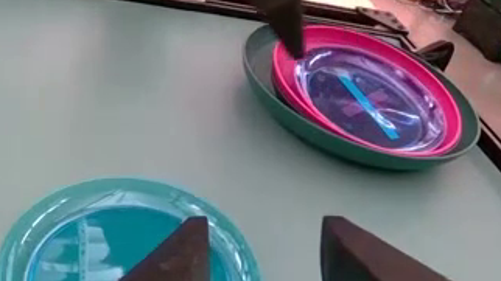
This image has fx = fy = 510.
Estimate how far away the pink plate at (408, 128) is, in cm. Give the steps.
Physical size ~ 19.6 cm
Edge pixels: (274, 51), (460, 131)
Size in the image = sqrt((460 - 274)**2 + (131 - 51)**2) = 202 px
Distance = focal length * physical size / size in the image = 510 * 19.6 / 202 = 49.5 cm
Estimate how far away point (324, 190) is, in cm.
42.5
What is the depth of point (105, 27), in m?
0.540
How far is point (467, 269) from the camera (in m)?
0.393
